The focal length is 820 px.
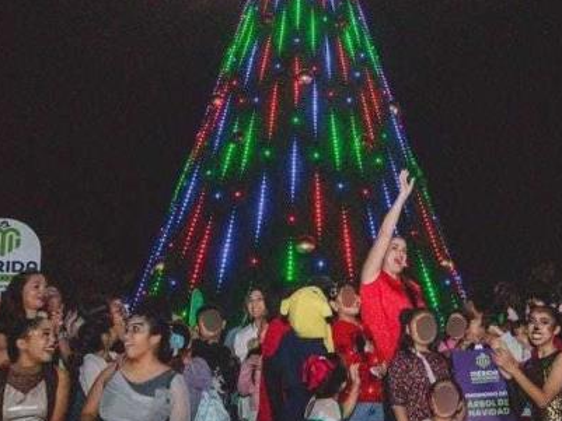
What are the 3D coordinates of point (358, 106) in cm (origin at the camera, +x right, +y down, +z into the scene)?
(190, -253, 1976)

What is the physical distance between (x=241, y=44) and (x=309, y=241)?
8.93m

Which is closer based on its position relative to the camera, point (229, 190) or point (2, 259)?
point (2, 259)

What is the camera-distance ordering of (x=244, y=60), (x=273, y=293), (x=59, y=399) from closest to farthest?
(x=59, y=399)
(x=273, y=293)
(x=244, y=60)

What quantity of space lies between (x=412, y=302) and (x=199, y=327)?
2.33 meters

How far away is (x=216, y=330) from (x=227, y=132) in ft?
38.9

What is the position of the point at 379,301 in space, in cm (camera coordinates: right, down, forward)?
(87, 79, 720)

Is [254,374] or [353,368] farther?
[254,374]

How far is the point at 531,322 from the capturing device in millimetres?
7150

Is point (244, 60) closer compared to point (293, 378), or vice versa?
point (293, 378)

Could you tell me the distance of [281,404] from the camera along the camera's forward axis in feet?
24.4

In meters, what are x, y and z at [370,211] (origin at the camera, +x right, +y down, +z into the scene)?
(2.37, 0.03, 21.34)

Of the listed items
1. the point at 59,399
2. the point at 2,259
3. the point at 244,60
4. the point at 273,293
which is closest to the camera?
the point at 59,399

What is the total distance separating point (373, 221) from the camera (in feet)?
69.2

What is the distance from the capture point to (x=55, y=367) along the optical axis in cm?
669

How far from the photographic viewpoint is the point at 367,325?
7.22m

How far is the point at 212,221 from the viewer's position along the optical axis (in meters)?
22.6

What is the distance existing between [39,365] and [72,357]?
1725 millimetres

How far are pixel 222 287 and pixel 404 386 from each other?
57.4 ft

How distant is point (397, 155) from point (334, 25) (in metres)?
3.51

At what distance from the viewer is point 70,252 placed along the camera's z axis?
153 feet

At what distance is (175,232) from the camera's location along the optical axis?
1860 centimetres

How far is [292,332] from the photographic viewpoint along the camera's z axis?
25.2ft
